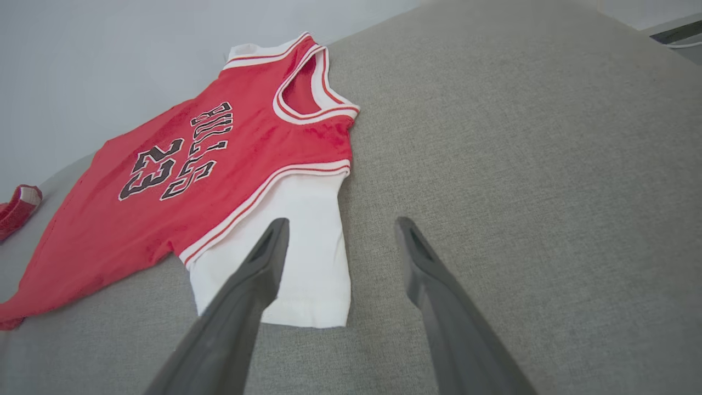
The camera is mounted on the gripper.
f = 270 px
how much deeper in the frame is pixel column 185, row 182 than the white sleeve near column 318, row 246

9.9 centimeters.

Relative to the camera, is pixel column 439, row 80 nearer than pixel column 556, row 134? (Y/N)

N.

quick check: pixel column 470, row 230 or pixel column 217, row 178 closer to cam?

Pixel column 470, row 230.

